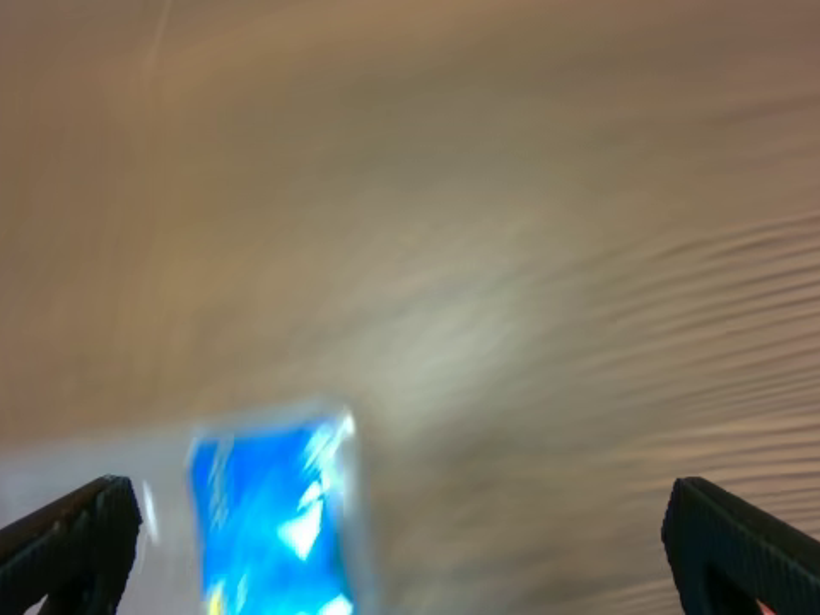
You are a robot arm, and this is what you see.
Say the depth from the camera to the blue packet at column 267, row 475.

Somewhere near 325 millimetres.

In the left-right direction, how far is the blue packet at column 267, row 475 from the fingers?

My estimate is 75 millimetres left.

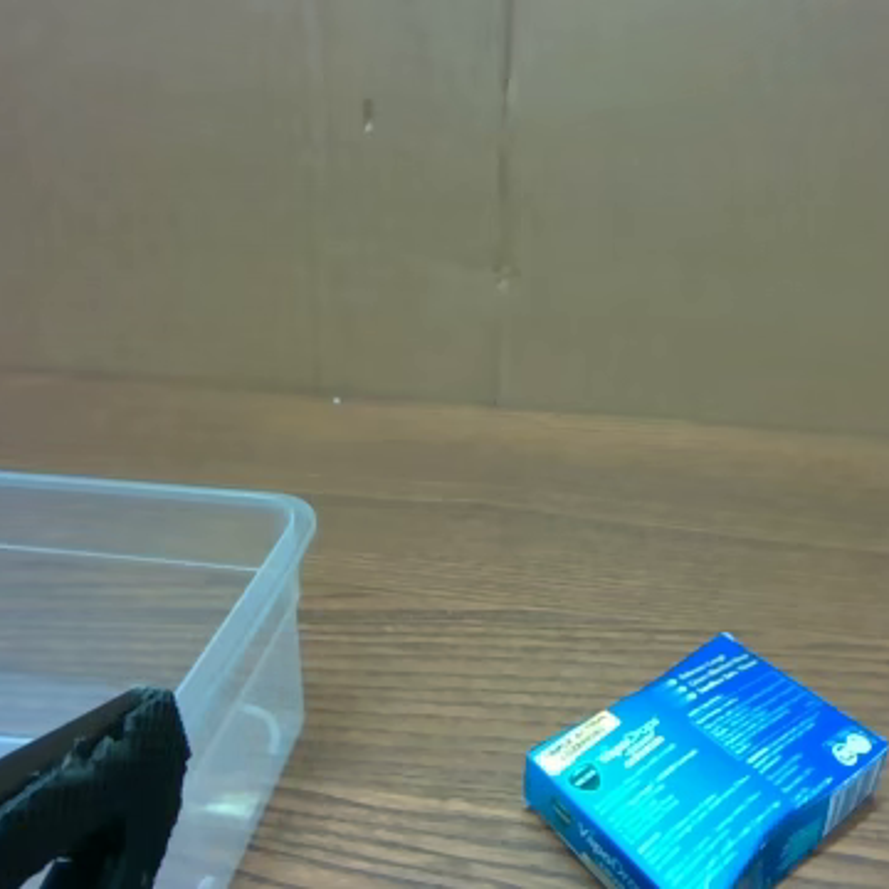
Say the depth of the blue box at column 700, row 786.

Somewhere near 276 millimetres.

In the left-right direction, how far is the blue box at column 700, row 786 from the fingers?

My estimate is 50 millimetres right.

